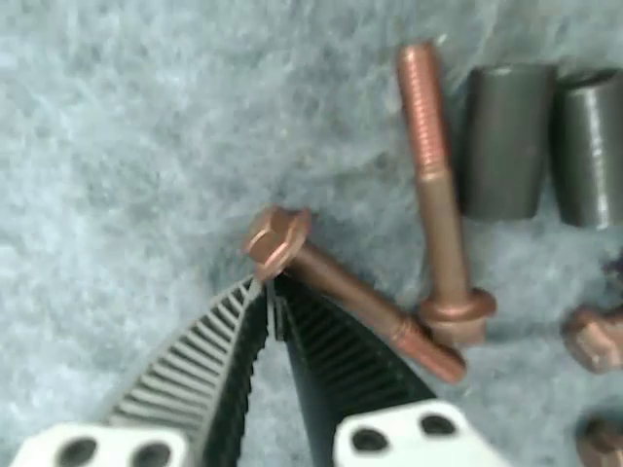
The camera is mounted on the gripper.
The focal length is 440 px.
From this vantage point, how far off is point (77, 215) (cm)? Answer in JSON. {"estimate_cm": 11.2}
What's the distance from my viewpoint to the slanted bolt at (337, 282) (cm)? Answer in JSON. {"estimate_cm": 11.4}
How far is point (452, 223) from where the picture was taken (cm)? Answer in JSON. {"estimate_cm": 11.1}
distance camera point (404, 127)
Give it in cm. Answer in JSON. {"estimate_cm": 11.0}
